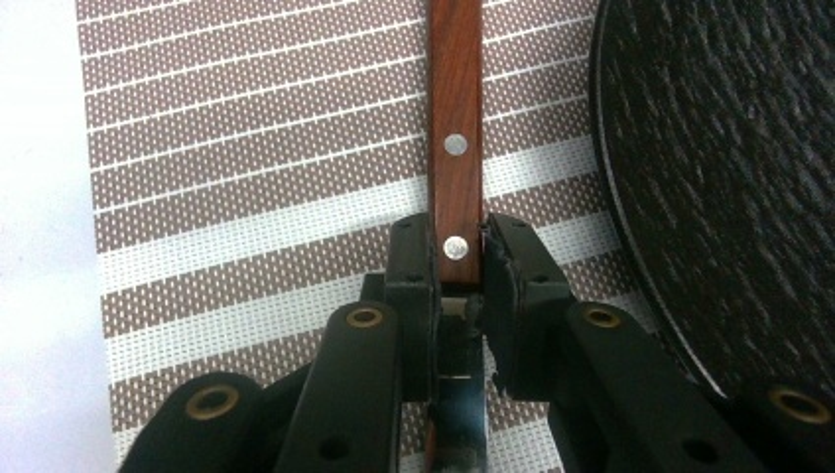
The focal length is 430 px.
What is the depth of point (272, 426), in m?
0.06
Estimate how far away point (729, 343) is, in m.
0.09
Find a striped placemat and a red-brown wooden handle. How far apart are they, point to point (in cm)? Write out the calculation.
Striped placemat: at (256, 97), depth: about 12.7 cm
Red-brown wooden handle: at (459, 93), depth: about 9.8 cm
Difference in the image plane: about 5.8 cm
Depth difference = 12.7 - 9.8 = 2.9 cm
Distance = sqrt(difference in the image plane^2 + depth difference^2) = sqrt(5.8^2 + 2.9^2) = 6.5 cm
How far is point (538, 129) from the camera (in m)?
0.12
